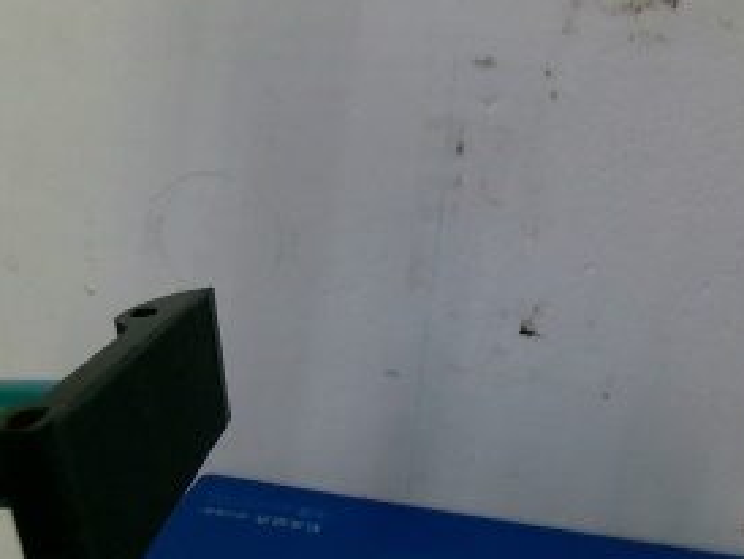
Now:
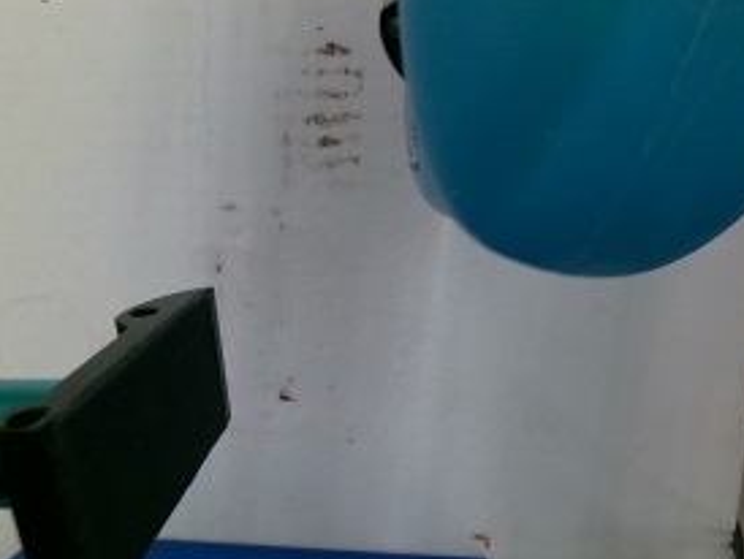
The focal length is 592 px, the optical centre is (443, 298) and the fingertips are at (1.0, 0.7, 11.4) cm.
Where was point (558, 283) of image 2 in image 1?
out of view
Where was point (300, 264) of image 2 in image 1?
[572, 151]
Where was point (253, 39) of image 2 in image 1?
out of view
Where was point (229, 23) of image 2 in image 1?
out of view
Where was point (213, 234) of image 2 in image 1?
[457, 100]
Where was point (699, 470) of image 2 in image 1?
out of view
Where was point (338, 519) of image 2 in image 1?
[574, 493]
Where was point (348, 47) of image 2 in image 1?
out of view
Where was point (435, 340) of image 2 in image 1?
[742, 271]
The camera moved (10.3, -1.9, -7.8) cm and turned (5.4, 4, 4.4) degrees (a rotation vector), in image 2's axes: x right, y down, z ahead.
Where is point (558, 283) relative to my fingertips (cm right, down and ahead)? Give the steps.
In image 1: out of view, so can't triangulate
Depth by eye ≈ 31.2 cm
Right of the camera = (x − centre x) × depth ÷ focal length = (558 − 443) × 31.2 ÷ 592 = 6.1 cm
Down from the camera = (y − centre y) × depth ÷ focal length = (283 − 298) × 31.2 ÷ 592 = -0.8 cm
Offset = (right, down, depth) − fingertips = (6.1, -0.8, 31.2) − (1.0, 0.7, 11.4) = (5.1, -1.5, 19.8) cm
Would closing now pinch that exact spot? no
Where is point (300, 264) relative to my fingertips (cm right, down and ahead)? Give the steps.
In image 1: (572, 151)
Lens distortion: small
With the camera's turn undone = (572, 151) rotated by (-5.4, -4, -4.4) degrees = (518, 203)
Shift in x = 518 − 300 = 218 px
Pixels from centre = 518 − 443 = 75 px
Depth = (focal length × move right − pixels from centre × move ahead) ÷ shift = (592 × 10.3 − 75 × (-7.8)) ÷ 218 = (6097.6 − (-585)) ÷ 218 = 6682.6 ÷ 218 = 30.7 cm
Right of the camera = (x − centre x) × depth ÷ focal length = (300 − 443) × 30.7 ÷ 592 = -7.4 cm
Down from the camera = (y − centre y) × depth ÷ focal length = (264 − 298) × 30.7 ÷ 592 = -1.8 cm
Offset = (right, down, depth) − fingertips = (-7.4, -1.8, 30.7) − (1.0, 0.7, 11.4) = (-8.4, -2.5, 19.3) cm
Would closing now pinch that exact spot? no
